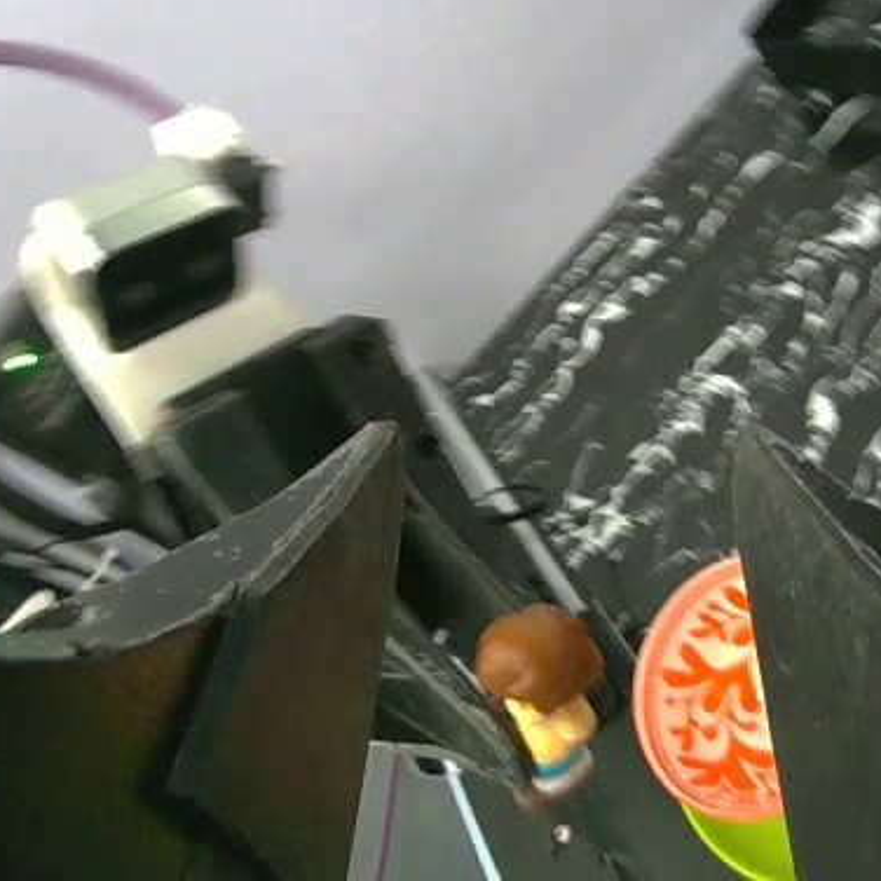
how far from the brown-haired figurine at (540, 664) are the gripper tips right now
6.7 centimetres

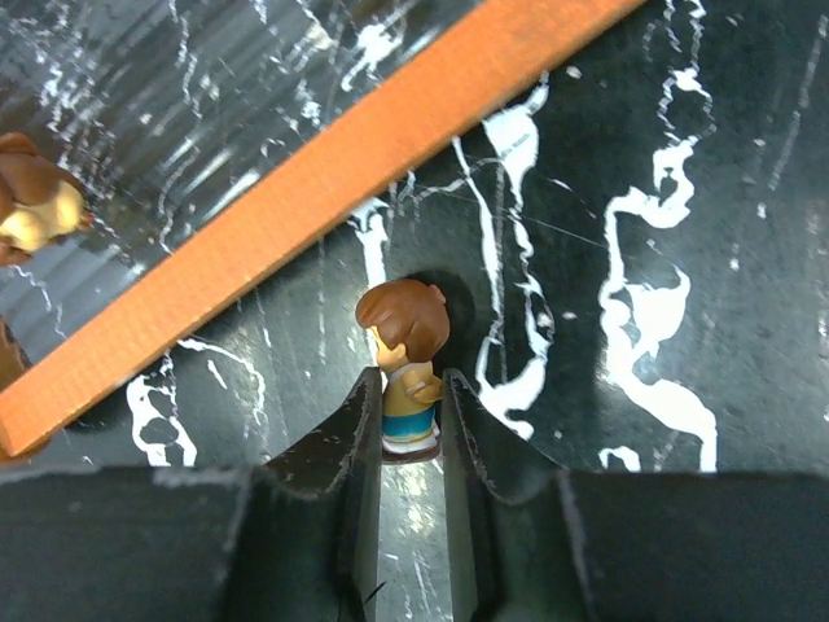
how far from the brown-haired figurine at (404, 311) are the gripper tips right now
2.5 centimetres

